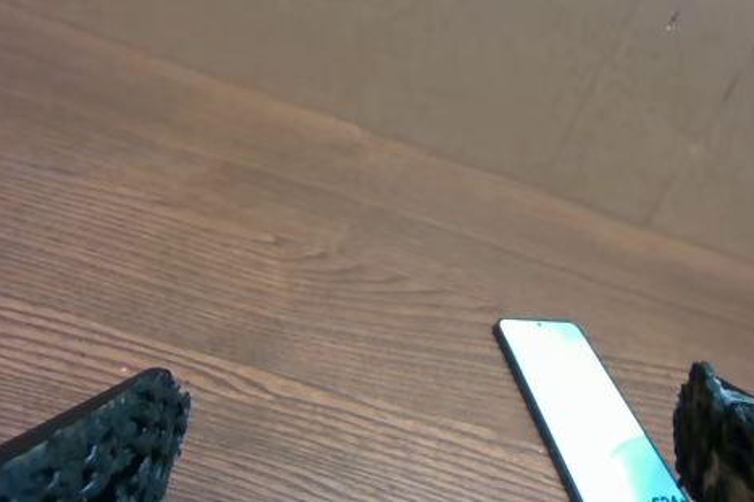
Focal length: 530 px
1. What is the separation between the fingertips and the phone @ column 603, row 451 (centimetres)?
26.9
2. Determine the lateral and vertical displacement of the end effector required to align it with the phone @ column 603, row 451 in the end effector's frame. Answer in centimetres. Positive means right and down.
10.1, 19.8
